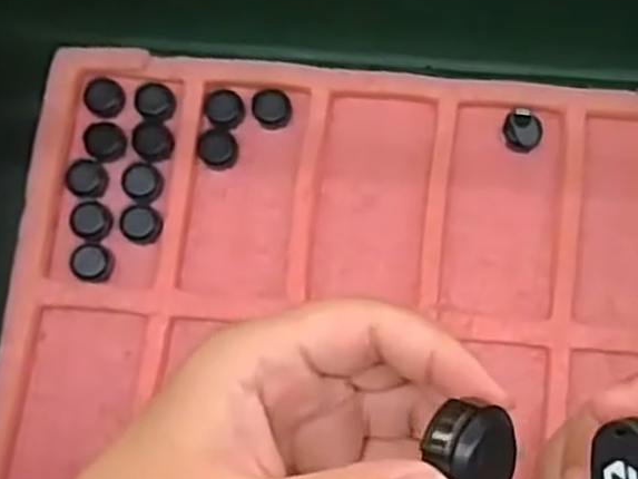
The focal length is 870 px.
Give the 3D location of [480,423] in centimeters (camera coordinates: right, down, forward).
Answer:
(4.0, 4.5, 20.9)

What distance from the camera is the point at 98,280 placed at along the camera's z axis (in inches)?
25.43

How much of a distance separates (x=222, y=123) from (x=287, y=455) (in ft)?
1.463

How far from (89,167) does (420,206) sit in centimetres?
24.8

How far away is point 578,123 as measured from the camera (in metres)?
0.636

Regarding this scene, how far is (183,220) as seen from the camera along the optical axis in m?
0.654

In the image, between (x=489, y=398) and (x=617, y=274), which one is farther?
(x=617, y=274)

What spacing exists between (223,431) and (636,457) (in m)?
0.103

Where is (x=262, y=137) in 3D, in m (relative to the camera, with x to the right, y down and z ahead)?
(-0.042, -0.077, 0.664)

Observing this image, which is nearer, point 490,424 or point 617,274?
point 490,424

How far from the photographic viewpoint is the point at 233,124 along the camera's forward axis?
66.6cm

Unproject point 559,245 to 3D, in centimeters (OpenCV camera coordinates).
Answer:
(17.6, 0.4, 62.4)

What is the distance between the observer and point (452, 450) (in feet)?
0.670

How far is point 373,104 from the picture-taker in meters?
0.653

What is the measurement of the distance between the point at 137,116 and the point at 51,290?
14.3cm

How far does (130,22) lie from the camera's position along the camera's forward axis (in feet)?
3.446

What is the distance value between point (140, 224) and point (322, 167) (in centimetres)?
14.0

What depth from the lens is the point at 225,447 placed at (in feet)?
0.726

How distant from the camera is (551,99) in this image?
643mm

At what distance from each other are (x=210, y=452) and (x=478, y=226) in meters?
0.445
